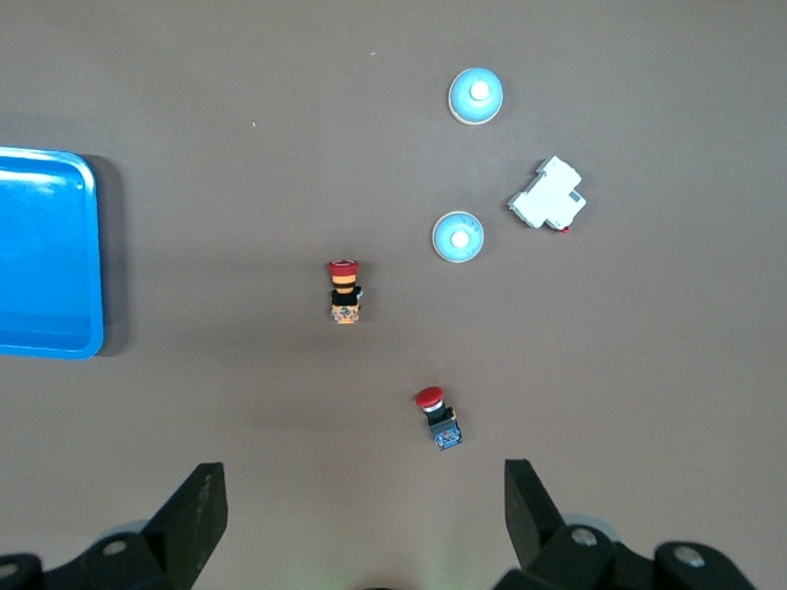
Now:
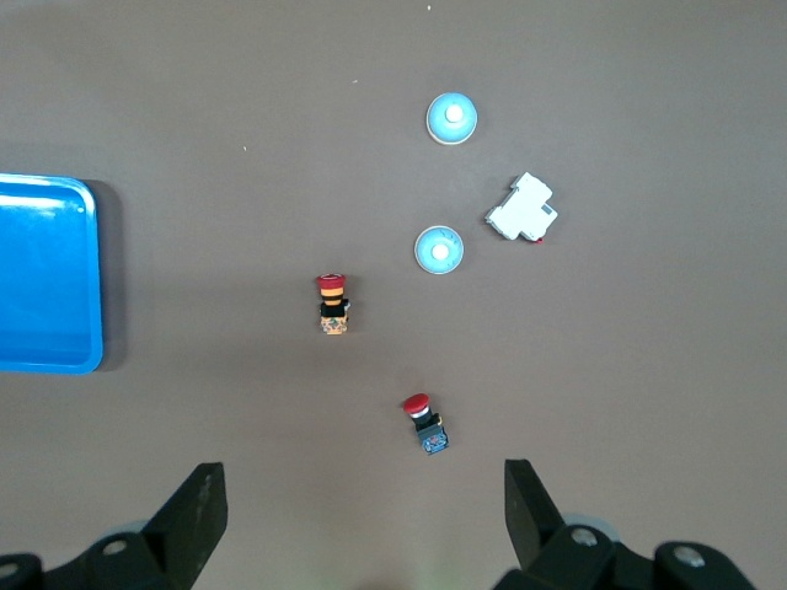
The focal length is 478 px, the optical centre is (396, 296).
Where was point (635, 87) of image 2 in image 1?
[674, 66]
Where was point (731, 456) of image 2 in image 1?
[756, 459]
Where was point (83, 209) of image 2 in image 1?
[82, 186]
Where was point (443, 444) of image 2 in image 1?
[456, 439]
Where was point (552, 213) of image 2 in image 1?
[580, 200]
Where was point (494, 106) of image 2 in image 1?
[522, 83]
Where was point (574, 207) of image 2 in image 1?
[604, 194]
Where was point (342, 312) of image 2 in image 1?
[354, 301]
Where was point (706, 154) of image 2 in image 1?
[748, 139]
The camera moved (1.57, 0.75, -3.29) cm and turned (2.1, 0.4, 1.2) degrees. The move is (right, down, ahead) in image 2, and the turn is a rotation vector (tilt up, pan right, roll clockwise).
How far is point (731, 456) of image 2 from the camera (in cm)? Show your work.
In image 1: (756, 459)
Lens distortion: small
Without the rotation = (756, 459) rotated by (-2.1, -0.4, -1.2) degrees = (759, 470)
Parallax in x = 759 − 731 = 28 px
Pixels from centre = 759 − 396 = 363 px
Depth = (focal length × move right − pixels from centre × move ahead) ÷ parallax = (478 × 1.57 − 363 × (-3.29)) ÷ 28 = (750.46 − (-1194.27)) ÷ 28 = 1944.73 ÷ 28 = 69.5 cm
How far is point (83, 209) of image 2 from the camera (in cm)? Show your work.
In image 1: (82, 186)
Lens distortion: small
Without the rotation = (82, 186) rotated by (-2.1, -0.4, -1.2) degrees = (78, 210)
Parallax in x = 78 − 83 = -5 px, too small to triangulate
Estimated depth ≈ 63.3 cm
